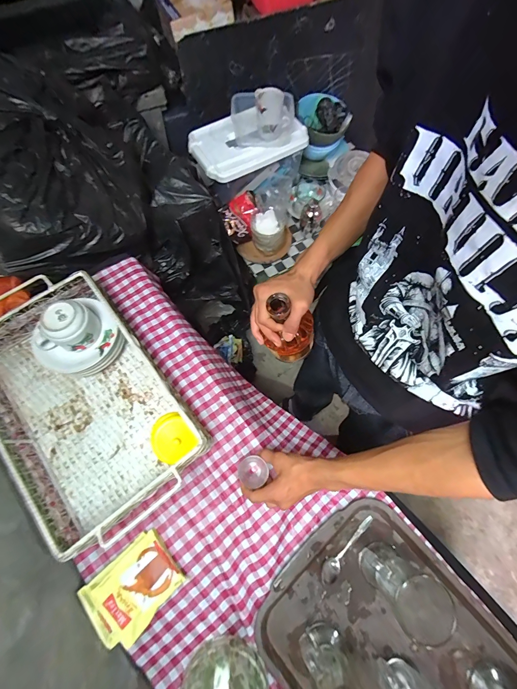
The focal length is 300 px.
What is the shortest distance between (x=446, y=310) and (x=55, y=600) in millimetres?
591

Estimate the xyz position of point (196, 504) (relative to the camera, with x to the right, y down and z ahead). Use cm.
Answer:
(-10.4, 26.8, 49.6)

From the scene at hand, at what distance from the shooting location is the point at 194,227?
29.29 inches

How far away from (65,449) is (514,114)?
67.6cm

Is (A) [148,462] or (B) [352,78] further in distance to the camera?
(B) [352,78]

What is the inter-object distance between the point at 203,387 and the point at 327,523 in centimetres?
32.4

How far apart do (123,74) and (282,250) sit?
0.67 m

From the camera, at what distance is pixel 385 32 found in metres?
0.25

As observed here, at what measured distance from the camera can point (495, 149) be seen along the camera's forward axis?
0.17 metres

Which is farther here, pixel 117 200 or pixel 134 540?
pixel 117 200

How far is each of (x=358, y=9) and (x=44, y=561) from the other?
1691mm

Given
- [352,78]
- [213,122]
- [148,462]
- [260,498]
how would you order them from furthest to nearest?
1. [352,78]
2. [213,122]
3. [148,462]
4. [260,498]

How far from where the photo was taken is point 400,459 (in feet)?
1.10

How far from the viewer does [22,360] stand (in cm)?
56.9

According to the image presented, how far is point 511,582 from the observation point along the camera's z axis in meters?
1.04

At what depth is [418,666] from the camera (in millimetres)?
451

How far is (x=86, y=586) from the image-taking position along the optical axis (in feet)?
1.44

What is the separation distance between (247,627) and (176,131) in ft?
4.35

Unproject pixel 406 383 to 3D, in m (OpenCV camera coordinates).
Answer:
(0.187, 0.049, 0.374)

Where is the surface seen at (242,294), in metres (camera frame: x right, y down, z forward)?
(-0.064, -0.206, 1.219)

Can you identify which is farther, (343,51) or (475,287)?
(343,51)

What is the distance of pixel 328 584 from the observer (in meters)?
0.47

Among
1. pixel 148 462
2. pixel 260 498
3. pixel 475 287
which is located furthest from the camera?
pixel 148 462
